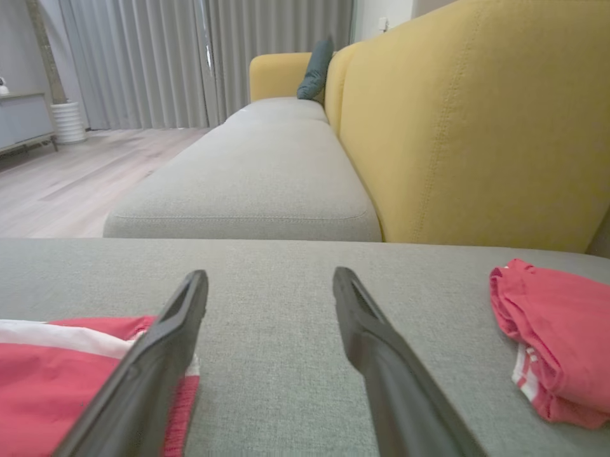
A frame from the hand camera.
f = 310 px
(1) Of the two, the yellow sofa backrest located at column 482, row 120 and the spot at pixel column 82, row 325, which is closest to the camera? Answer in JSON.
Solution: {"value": "spot at pixel column 82, row 325"}
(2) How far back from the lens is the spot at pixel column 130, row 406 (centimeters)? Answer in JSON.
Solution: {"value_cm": 5.5}
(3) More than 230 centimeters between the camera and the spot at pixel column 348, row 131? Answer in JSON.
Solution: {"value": false}
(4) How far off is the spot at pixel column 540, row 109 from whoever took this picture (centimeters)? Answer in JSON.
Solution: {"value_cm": 43.9}
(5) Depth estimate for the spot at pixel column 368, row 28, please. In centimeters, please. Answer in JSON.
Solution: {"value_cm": 249.8}
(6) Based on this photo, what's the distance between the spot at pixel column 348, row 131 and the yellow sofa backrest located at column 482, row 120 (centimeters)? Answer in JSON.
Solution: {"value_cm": 76.0}
